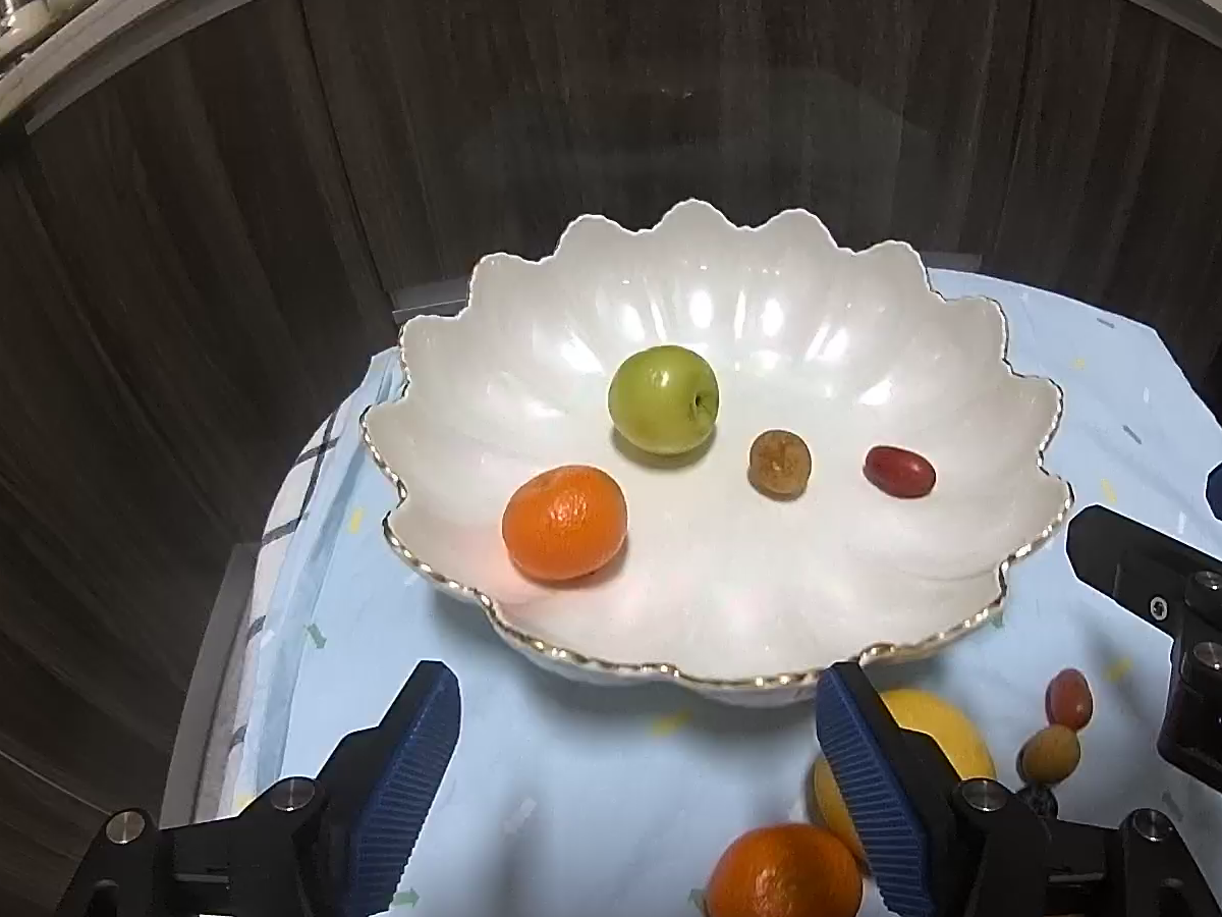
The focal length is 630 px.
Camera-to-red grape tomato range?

About 25.5 centimetres

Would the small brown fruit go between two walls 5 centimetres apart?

Yep

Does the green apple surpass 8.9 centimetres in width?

Nope

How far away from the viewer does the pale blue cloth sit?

About 18.6 centimetres

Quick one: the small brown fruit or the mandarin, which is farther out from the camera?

The small brown fruit

